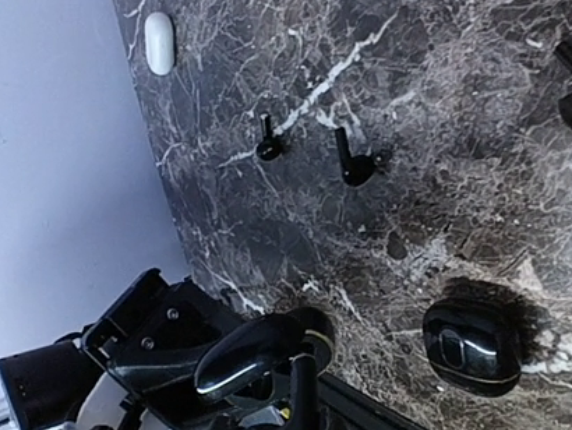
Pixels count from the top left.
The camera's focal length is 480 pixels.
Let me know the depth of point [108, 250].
70.0 centimeters
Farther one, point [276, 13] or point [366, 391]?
Point [366, 391]
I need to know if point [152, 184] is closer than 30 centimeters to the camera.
Nope
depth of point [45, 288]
65.9 centimeters
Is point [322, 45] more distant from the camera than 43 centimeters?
Nope
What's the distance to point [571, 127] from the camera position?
13.1 centimeters
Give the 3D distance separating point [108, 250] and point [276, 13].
53.5 centimeters
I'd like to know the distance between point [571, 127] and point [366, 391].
26.2 centimeters
